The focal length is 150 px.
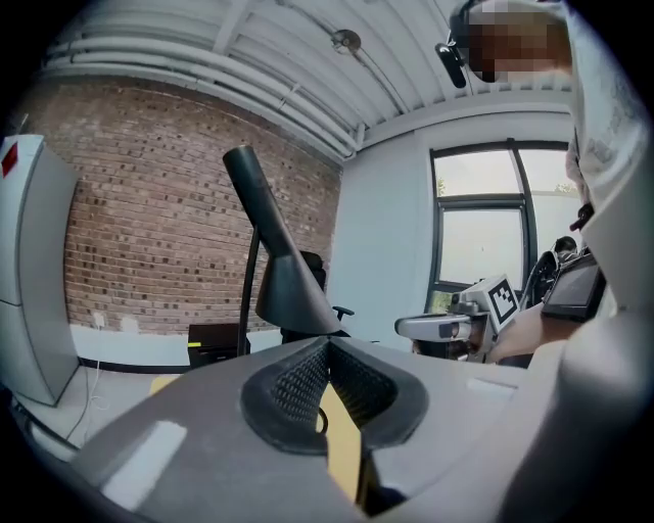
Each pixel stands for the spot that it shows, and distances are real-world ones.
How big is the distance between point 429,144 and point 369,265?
1.570 m

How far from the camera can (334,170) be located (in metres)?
1.930

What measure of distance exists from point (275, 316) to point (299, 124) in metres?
1.888

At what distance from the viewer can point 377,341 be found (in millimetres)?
1393

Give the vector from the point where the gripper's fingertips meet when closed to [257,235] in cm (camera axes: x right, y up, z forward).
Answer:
(-10.0, 8.8, 8.7)

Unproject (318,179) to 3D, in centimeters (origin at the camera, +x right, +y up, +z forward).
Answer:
(-8.6, 100.7, 176.0)

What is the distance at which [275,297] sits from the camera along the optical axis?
7.80 inches

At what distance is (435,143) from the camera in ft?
4.101

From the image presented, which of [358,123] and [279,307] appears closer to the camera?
[279,307]

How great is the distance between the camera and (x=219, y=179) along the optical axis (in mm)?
1057

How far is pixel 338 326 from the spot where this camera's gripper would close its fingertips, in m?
0.122

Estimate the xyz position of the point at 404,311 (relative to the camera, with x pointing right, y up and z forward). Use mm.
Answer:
(727, -462, 1298)

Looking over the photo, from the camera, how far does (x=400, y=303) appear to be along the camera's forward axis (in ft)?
4.376

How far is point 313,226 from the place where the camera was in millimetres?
1770

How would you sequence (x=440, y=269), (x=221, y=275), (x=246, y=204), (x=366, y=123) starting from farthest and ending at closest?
(x=366, y=123)
(x=440, y=269)
(x=221, y=275)
(x=246, y=204)

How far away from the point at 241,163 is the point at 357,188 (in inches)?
76.07

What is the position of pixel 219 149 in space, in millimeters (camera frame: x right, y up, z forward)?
(-919, 970, 1004)

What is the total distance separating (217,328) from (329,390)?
1.098 metres

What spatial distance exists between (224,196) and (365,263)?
150.5 centimetres

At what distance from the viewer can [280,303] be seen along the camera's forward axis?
195 mm

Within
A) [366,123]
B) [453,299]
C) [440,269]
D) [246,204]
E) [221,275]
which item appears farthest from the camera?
[366,123]

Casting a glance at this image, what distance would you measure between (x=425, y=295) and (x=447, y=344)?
1375 mm

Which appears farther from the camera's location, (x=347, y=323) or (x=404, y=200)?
(x=347, y=323)

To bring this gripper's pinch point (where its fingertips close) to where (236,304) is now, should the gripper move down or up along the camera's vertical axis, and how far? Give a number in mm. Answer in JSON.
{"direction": "down", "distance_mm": 343}

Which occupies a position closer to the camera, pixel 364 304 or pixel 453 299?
pixel 453 299

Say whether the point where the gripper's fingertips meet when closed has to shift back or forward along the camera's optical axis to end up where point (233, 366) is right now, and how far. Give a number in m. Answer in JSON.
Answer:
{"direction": "back", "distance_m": 0.046}

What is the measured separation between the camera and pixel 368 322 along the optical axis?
1.531 metres
